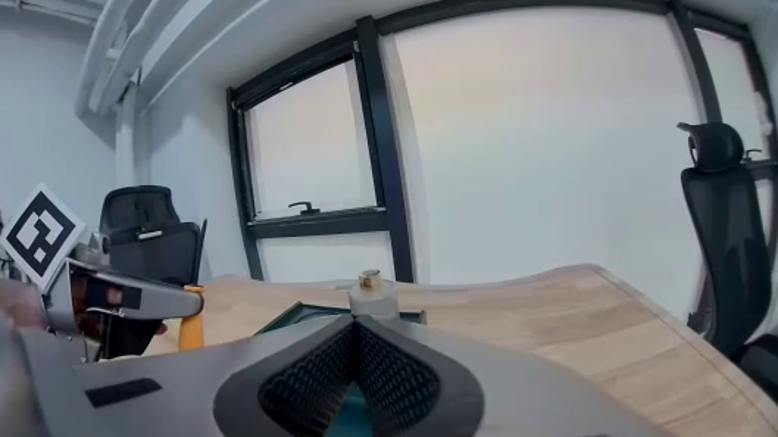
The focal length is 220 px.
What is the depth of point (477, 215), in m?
0.812
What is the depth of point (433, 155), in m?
0.854
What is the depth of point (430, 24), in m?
0.782
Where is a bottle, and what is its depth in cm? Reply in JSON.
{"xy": [374, 297], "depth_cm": 26.4}
